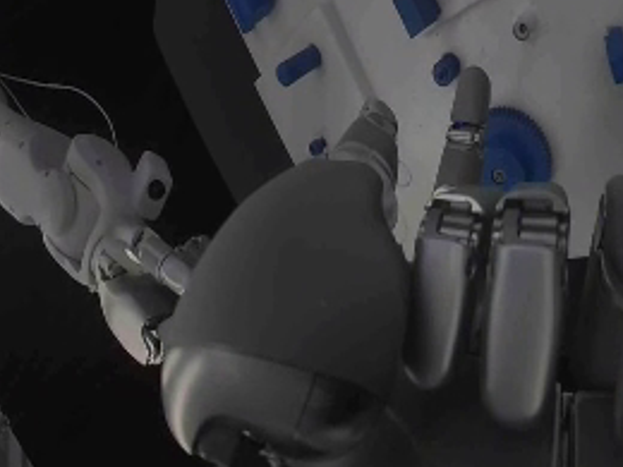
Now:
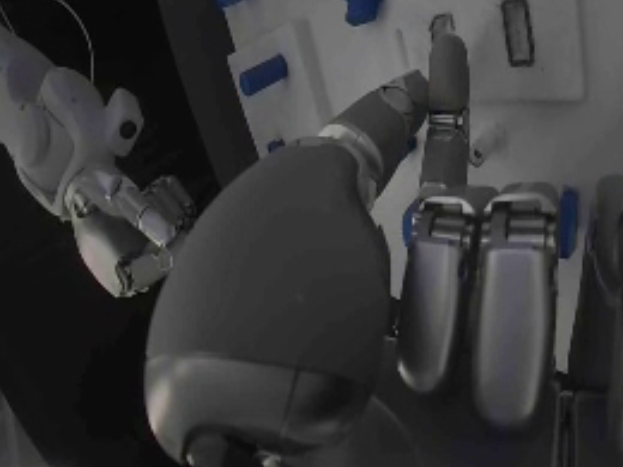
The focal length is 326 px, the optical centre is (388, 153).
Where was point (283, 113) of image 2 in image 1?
[321, 107]
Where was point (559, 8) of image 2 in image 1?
out of view
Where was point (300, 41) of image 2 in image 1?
[329, 20]
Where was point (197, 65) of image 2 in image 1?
[222, 120]
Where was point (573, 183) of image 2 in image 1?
[613, 19]
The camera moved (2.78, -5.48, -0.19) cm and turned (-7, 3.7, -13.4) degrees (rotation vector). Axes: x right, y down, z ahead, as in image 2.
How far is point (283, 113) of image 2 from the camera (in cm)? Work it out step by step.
Same point in image 1: (321, 107)
Lens distortion: too large to triangulate
Depth ≈ 28.1 cm
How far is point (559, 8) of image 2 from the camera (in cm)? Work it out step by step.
Same point in image 1: out of view, so can't triangulate
Depth ≈ 10.9 cm
